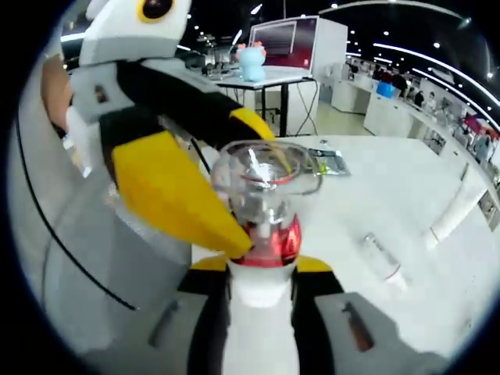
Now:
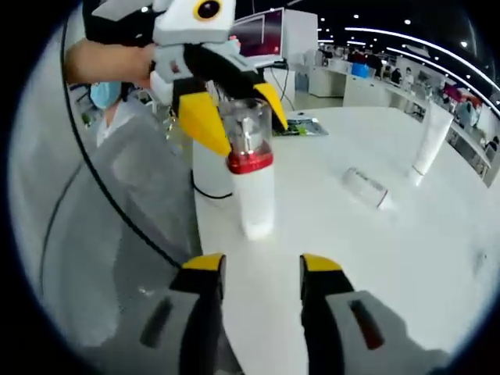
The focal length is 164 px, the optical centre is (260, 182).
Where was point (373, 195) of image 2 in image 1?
[384, 268]
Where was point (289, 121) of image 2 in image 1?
[310, 151]
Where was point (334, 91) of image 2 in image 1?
[357, 106]
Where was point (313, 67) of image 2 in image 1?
[339, 80]
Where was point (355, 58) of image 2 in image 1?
[381, 77]
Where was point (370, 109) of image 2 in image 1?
[396, 141]
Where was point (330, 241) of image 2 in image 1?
hidden
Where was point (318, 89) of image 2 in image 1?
[341, 103]
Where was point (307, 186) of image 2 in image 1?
[317, 248]
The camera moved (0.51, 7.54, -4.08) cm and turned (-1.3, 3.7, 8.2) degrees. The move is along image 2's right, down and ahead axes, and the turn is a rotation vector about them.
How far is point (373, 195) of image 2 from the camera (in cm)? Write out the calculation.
Match in image 1: (384, 268)
Lens distortion: too large to triangulate
Depth: about 22.2 cm
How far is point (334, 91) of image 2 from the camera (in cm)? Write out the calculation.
Match in image 1: (357, 106)
Lens distortion: too large to triangulate
Depth: about 311.8 cm
